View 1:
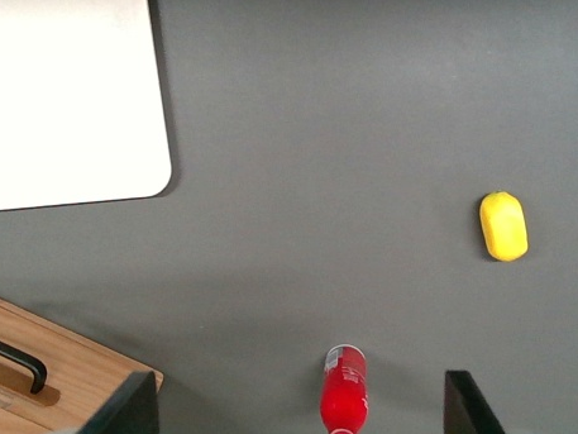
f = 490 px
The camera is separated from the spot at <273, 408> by 646mm.
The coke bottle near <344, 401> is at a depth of 504mm.
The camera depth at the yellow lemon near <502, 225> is 529mm.
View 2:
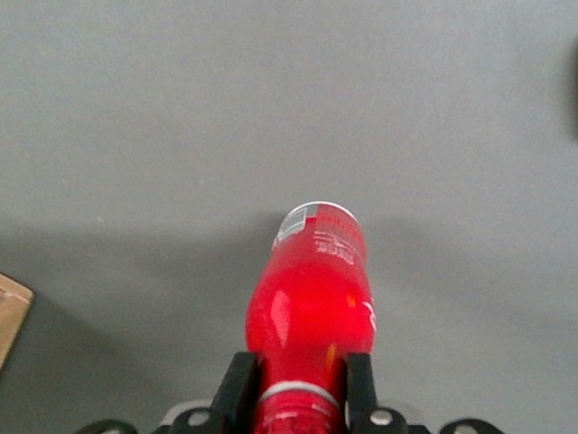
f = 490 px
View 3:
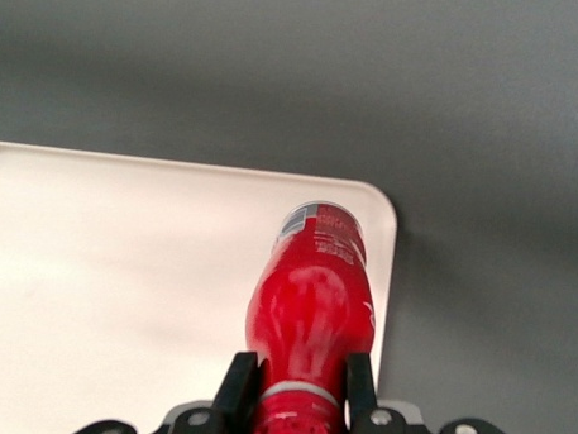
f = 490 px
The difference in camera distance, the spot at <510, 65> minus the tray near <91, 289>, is -58mm.
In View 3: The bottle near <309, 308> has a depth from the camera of 156mm.
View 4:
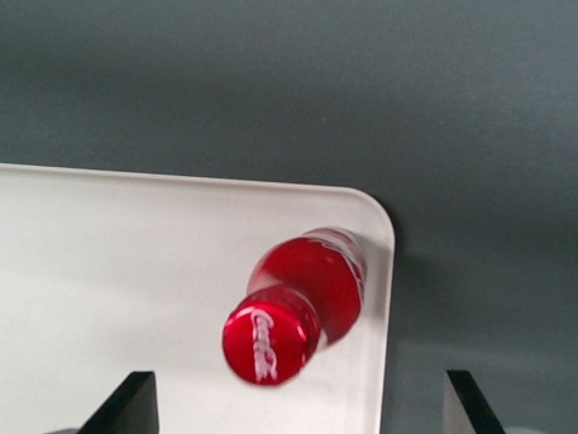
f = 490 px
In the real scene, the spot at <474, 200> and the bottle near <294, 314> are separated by 188mm, point to point.
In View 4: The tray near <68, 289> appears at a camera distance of 348mm.
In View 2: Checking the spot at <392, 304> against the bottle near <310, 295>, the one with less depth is the bottle near <310, 295>.
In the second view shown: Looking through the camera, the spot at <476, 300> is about 384mm away.
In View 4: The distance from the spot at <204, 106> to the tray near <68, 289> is 157mm.
